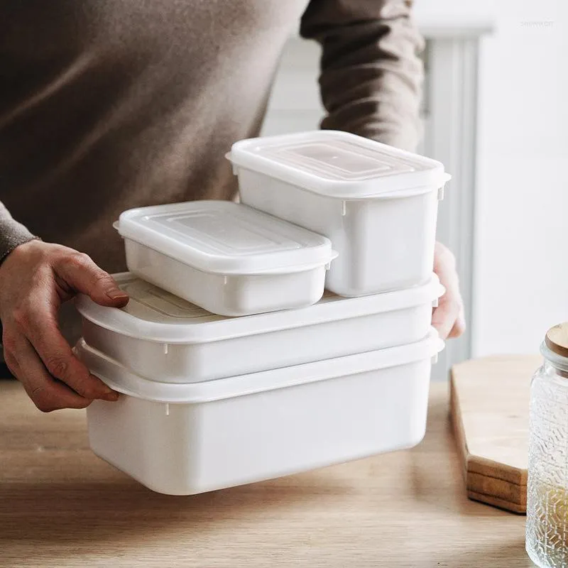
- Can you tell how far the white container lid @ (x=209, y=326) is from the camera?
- 37.6 inches
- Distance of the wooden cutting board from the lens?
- 43.1 inches
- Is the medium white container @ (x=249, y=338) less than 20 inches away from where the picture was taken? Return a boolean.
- false
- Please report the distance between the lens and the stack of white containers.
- 38.3 inches
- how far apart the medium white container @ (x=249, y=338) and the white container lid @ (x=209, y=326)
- 1.3 inches
